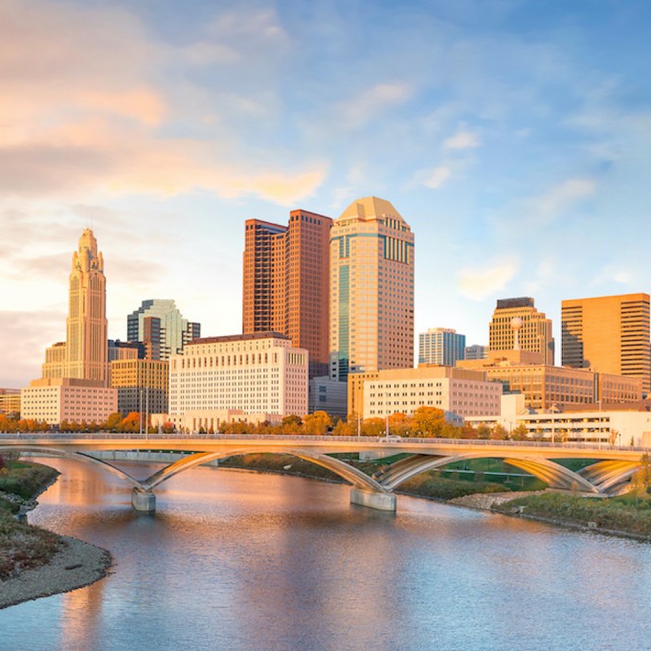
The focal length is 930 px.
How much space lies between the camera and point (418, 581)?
62.3m

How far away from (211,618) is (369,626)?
8.58 meters

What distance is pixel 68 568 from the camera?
206 ft

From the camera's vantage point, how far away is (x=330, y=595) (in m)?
57.7

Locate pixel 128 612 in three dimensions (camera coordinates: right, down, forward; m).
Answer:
(-10.83, 15.81, 52.05)

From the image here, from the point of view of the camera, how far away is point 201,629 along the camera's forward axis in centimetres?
4876

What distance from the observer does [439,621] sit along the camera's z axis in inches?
2025

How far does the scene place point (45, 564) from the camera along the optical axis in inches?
2506

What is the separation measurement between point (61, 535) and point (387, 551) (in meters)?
27.1

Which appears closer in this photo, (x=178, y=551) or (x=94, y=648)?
(x=94, y=648)

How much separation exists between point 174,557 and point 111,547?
734 centimetres

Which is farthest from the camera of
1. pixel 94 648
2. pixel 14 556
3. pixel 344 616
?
pixel 14 556

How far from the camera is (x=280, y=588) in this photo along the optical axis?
196 ft

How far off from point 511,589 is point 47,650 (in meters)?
29.3

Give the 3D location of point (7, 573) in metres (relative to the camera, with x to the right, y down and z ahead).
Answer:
(-19.93, 15.56, 59.30)

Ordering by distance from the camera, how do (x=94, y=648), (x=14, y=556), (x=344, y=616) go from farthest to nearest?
(x=14, y=556)
(x=344, y=616)
(x=94, y=648)

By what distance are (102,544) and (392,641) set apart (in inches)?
1415

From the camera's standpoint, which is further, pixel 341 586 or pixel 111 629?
pixel 341 586

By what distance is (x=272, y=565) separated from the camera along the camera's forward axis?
6751cm

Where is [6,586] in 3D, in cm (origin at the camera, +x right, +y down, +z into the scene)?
(-1914, 1564, 5678)

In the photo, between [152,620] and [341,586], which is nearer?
[152,620]

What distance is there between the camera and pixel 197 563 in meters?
67.9

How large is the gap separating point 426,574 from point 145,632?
912 inches
